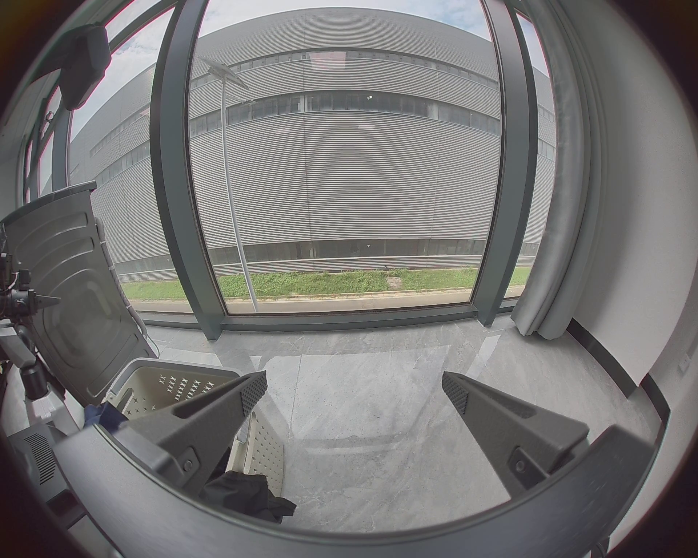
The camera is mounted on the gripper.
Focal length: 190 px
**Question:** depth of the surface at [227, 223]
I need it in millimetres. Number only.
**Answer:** 740

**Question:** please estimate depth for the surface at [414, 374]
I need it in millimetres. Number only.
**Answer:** 685

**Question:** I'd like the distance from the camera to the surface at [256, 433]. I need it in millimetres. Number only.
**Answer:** 287

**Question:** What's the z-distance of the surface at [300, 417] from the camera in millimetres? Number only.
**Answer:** 537

